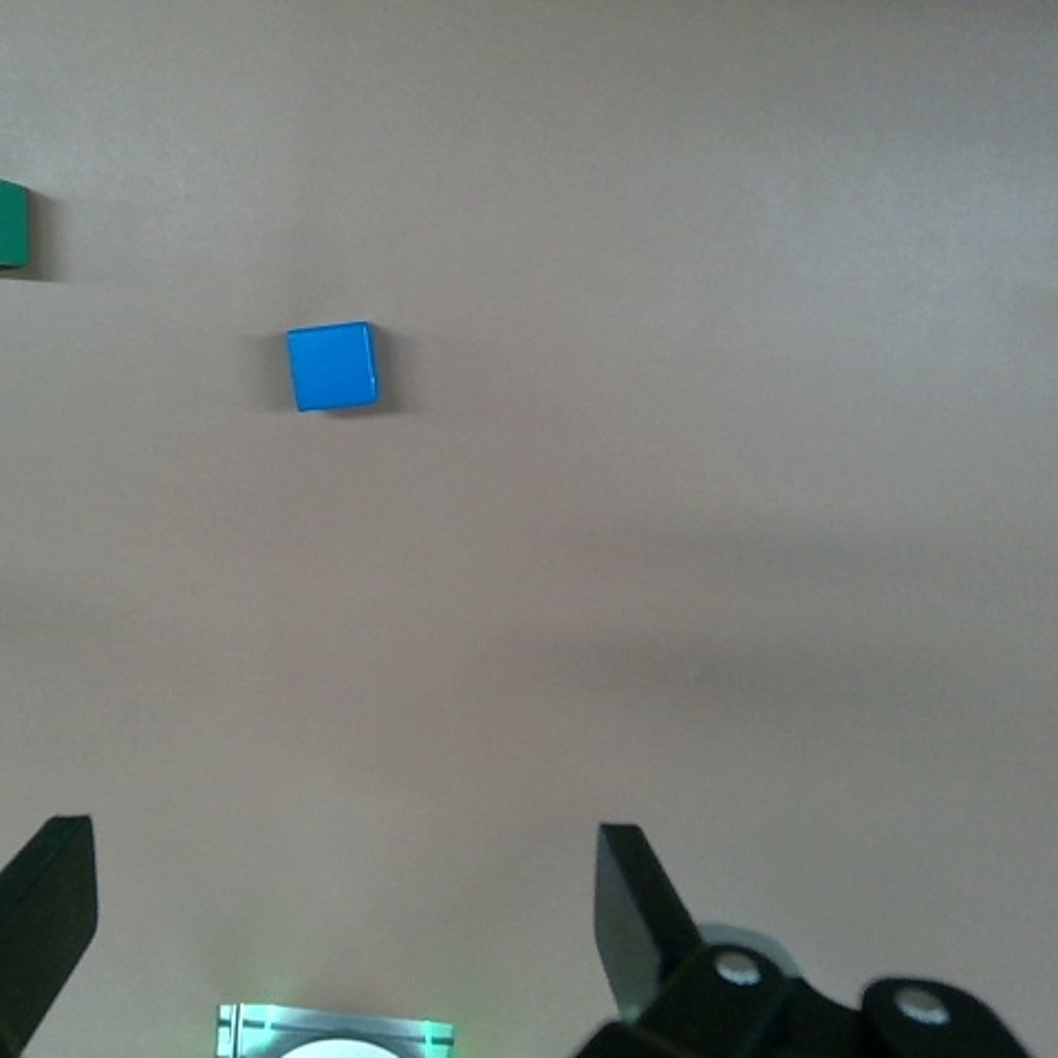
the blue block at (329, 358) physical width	51 mm.
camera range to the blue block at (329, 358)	519 mm.
